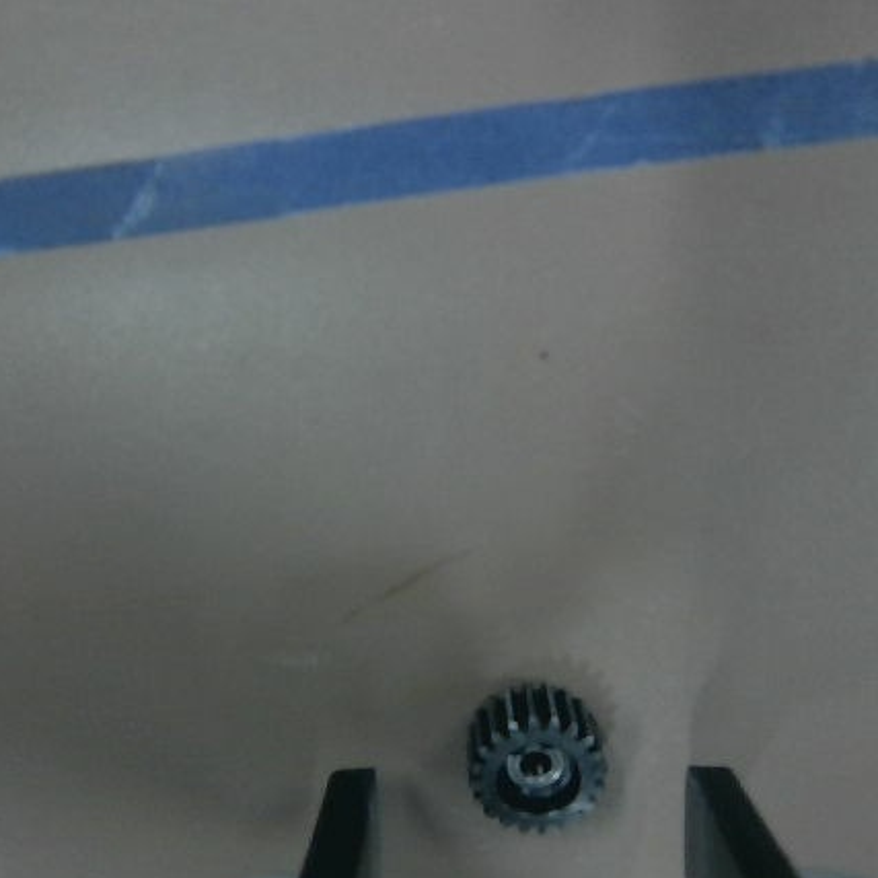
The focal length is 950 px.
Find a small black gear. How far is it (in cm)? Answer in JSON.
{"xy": [535, 741], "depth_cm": 15.1}
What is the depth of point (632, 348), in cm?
13.9
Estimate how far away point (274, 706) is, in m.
0.156
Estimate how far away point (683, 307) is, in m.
0.138
